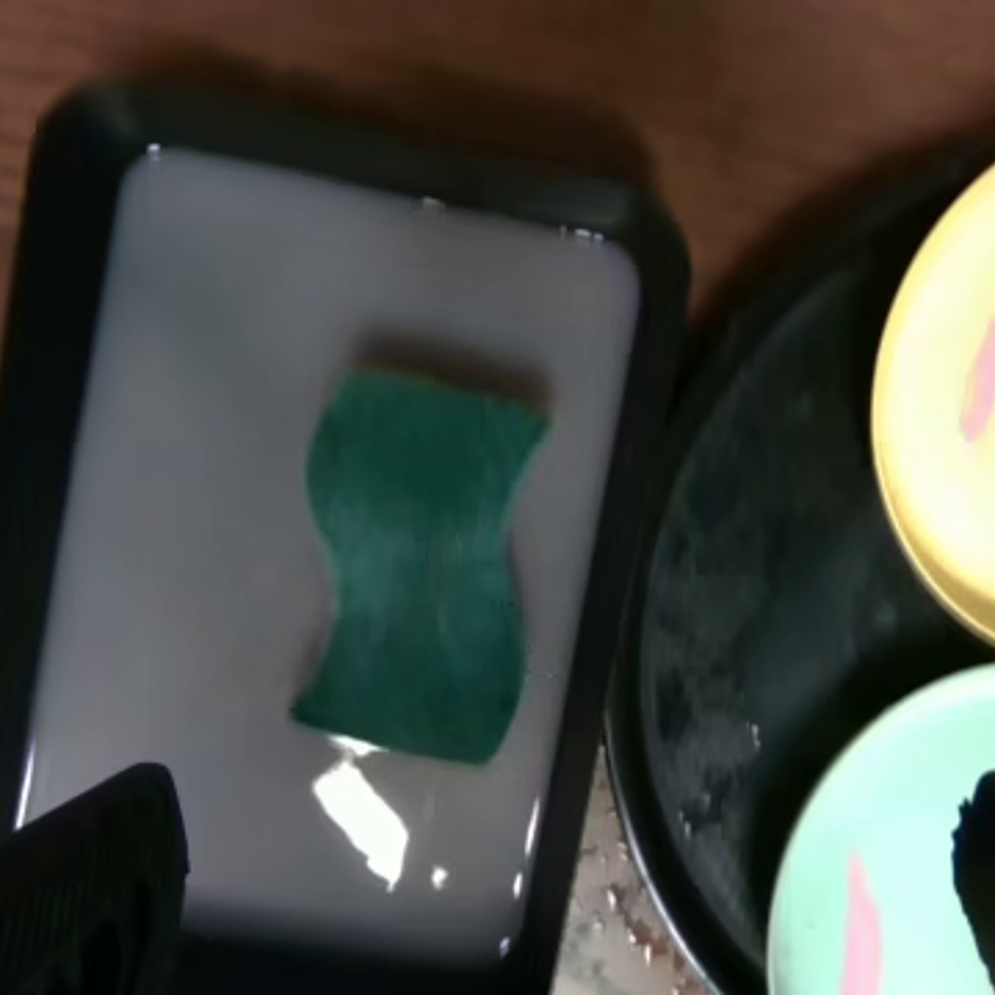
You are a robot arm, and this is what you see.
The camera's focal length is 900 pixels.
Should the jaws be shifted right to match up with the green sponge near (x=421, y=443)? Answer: no
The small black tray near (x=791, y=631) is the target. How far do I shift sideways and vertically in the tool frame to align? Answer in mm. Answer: right 77 mm; down 109 mm
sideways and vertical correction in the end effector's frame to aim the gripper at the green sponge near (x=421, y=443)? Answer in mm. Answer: left 45 mm; down 31 mm
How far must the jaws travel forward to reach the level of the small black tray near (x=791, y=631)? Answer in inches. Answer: 8 in
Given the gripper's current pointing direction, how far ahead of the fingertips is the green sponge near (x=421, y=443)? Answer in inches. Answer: 7 in
